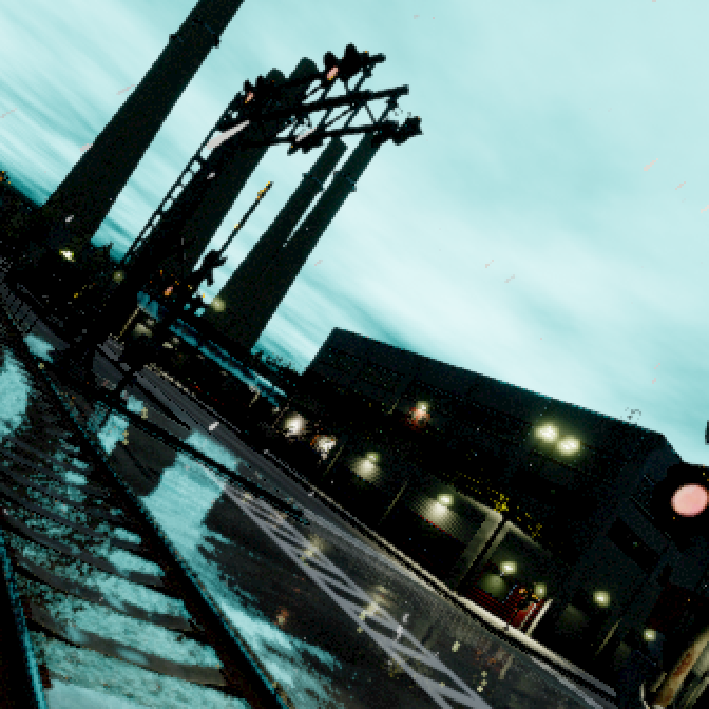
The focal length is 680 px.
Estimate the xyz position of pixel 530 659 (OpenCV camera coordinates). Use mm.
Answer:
(7817, 13649, 28422)

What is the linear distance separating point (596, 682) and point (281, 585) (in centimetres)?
3602

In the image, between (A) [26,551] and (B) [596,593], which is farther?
(B) [596,593]

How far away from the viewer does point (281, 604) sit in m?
9.68

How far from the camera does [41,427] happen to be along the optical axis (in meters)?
10.2

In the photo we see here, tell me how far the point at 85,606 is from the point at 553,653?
4183 centimetres

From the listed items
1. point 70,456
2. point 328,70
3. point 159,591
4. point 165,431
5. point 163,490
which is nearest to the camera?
point 159,591

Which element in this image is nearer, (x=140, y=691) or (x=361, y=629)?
(x=140, y=691)

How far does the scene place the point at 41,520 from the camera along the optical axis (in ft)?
20.4

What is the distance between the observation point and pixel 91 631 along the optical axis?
4552 mm

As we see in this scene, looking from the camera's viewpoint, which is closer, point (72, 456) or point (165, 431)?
point (72, 456)

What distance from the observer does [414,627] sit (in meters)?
15.8

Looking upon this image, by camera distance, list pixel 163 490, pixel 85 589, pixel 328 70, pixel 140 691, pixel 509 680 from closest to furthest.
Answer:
pixel 140 691, pixel 85 589, pixel 163 490, pixel 328 70, pixel 509 680

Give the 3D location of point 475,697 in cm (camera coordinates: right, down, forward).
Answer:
(234, 666, 1224)

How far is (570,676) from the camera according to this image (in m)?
33.1

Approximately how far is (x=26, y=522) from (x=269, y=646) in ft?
10.2

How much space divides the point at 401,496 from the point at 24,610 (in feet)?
128

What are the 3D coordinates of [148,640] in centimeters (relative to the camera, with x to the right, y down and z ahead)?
(-162, 226, 499)

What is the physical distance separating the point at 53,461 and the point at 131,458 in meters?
4.95

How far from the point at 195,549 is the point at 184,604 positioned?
3.60 metres

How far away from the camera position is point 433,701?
9.80 m

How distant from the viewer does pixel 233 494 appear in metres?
18.1

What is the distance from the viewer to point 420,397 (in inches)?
2339
